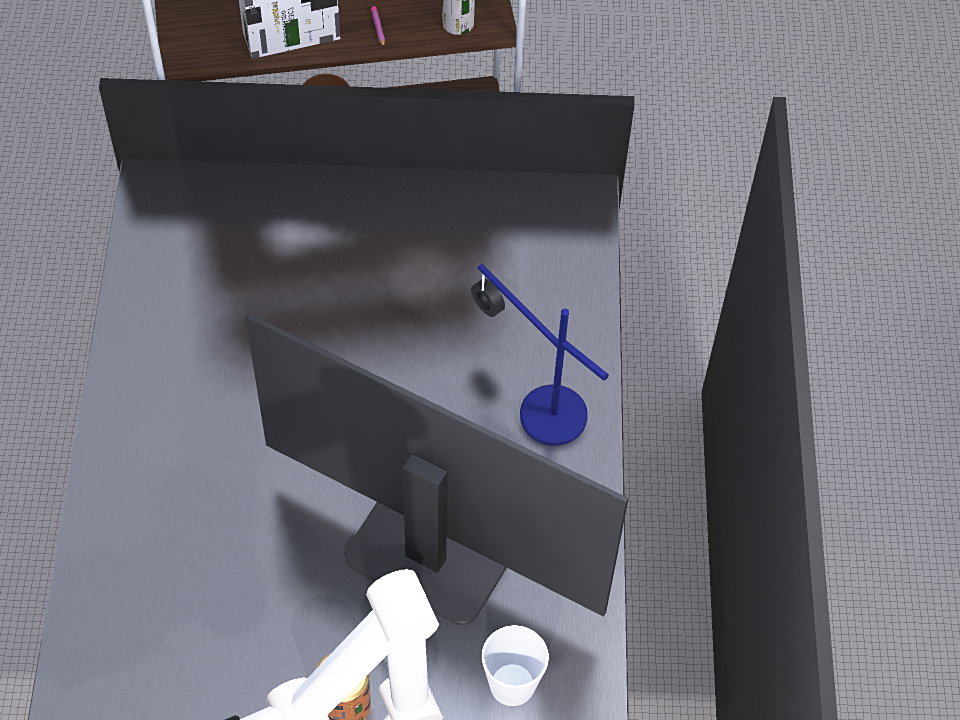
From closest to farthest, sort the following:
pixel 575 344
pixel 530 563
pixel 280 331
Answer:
pixel 280 331
pixel 530 563
pixel 575 344

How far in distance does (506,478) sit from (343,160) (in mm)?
880

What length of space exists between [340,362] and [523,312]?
399 mm

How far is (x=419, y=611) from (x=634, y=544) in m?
1.440

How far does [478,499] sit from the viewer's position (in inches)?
95.63

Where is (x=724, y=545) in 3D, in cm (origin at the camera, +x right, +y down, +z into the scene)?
(44.4, 33.7, 326.3)

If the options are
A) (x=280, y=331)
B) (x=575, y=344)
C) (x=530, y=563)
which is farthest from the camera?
(x=575, y=344)

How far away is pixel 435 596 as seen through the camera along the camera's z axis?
8.544 feet

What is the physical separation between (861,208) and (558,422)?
1.430 metres

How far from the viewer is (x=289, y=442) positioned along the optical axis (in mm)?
2600

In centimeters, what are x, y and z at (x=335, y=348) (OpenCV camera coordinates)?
(-22.8, -1.8, 283.8)

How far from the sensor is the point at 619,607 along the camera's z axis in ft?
8.570

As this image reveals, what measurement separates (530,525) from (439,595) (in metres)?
0.261

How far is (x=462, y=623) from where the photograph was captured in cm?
258.6

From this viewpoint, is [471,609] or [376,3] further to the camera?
[376,3]

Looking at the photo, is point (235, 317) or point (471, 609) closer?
point (471, 609)

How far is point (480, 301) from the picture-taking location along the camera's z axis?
9.023 ft

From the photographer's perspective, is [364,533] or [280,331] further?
[364,533]

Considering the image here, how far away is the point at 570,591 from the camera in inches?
98.73

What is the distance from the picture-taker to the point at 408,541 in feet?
8.496

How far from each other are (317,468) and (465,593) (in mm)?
282

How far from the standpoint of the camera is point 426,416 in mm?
2317

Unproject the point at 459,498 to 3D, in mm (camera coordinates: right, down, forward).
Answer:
(-28, 189, 2457)
